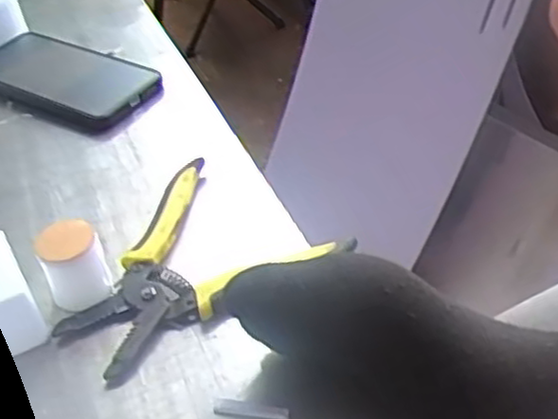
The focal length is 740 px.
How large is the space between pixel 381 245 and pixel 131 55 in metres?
1.639

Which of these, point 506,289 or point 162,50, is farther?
point 506,289

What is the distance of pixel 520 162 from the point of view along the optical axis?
1190 mm

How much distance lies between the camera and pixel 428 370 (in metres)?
0.324

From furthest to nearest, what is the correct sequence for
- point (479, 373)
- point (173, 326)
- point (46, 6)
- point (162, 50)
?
1. point (46, 6)
2. point (162, 50)
3. point (173, 326)
4. point (479, 373)

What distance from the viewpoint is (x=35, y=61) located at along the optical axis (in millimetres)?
656

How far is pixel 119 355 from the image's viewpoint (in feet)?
1.324

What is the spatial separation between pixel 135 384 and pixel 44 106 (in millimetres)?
295

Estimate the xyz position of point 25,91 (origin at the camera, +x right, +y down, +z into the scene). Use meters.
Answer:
(-0.207, -0.096, 0.617)

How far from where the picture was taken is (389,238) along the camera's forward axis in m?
2.195

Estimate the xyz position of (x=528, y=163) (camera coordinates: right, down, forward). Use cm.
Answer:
(40.0, -7.4, 118.1)

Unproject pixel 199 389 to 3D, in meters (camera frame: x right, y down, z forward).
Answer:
(-0.041, 0.092, 0.385)

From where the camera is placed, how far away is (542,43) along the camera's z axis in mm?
1011

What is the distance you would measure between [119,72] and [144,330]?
0.288 meters

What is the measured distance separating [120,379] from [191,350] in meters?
0.040

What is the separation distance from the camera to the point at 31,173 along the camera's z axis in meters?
0.545

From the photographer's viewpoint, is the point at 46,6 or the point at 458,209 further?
the point at 458,209

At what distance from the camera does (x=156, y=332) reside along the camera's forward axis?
1.353 ft

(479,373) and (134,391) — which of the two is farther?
(134,391)

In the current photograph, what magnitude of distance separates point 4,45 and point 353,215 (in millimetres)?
1480

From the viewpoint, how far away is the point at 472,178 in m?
1.264

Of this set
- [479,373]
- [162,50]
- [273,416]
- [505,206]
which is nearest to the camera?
[479,373]
